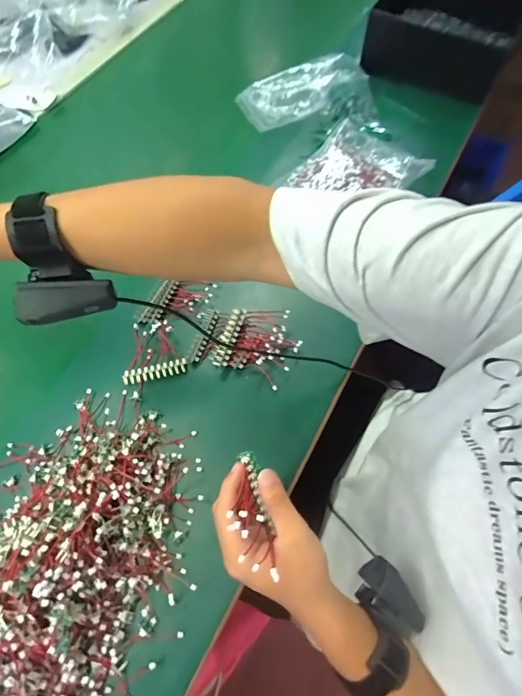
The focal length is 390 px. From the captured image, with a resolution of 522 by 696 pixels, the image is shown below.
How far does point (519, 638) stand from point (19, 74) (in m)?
1.088

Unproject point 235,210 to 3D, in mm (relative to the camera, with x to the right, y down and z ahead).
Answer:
(-18, -96, 269)

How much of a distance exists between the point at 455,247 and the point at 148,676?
16.54 inches

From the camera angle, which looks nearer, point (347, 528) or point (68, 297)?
point (68, 297)

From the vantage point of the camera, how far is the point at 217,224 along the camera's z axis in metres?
0.269

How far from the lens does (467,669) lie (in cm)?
29.1

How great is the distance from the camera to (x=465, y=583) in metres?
0.284

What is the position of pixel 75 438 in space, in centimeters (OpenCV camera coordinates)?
(-20.4, 9.9, 42.5)

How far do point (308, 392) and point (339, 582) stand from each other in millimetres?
242

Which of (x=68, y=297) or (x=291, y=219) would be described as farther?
(x=68, y=297)

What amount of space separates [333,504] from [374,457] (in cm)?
8.3

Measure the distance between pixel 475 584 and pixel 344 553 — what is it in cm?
23.3

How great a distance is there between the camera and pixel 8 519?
1.178ft

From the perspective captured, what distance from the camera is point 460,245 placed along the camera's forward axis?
231mm

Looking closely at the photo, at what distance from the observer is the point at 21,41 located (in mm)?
751

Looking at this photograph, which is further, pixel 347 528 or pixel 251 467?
pixel 347 528

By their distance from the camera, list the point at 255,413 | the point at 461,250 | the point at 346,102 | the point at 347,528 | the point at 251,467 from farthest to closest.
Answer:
the point at 346,102, the point at 347,528, the point at 255,413, the point at 251,467, the point at 461,250

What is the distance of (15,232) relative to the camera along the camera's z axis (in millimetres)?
272

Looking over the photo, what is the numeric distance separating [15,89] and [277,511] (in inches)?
36.89

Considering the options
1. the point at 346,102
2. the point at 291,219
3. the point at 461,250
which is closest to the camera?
the point at 461,250

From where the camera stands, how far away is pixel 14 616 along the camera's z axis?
0.304 metres

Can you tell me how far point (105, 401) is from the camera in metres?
0.450

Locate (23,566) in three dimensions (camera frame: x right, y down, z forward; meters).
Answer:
(-0.193, 0.178, 0.315)
